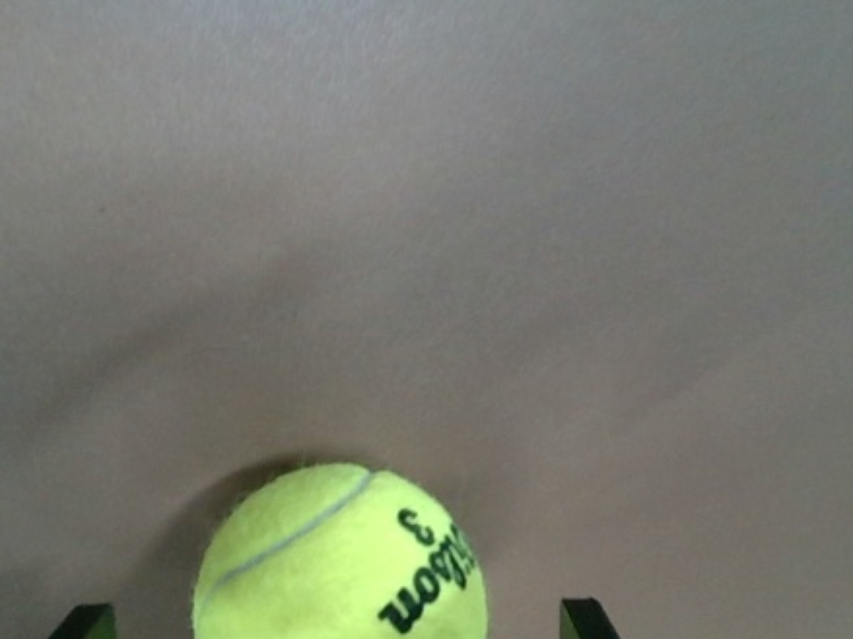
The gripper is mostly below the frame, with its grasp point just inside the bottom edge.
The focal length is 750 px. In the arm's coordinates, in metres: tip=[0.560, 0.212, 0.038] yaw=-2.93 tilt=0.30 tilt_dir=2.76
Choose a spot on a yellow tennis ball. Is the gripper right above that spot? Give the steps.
Yellow tennis ball: at (339, 614)
Where the gripper would land: (339, 614)
Gap right in the image ≈ -0.002 m
Gap up in the image ≈ 0.006 m
Image right, in the arm's axes = (cos(yaw), sin(yaw)) = (cos(-2.93), sin(-2.93)) = (-0.978, -0.210)
Image up, in the arm's axes = (-sin(yaw), cos(yaw)) = (0.210, -0.978)
Move = gap right × image right + gap up × image up = -0.002 × (-0.978, -0.210) + 0.006 × (0.210, -0.978) = (0.003, -0.005) m
Goal = tip + move = (0.560, 0.212) + (0.003, -0.005) = (0.563, 0.207) m
Distance to move = √(0.003² + (-0.005)²) = 0.006 m
Lined up (within 0.02 m)? 0.006 < 0.02, so yes
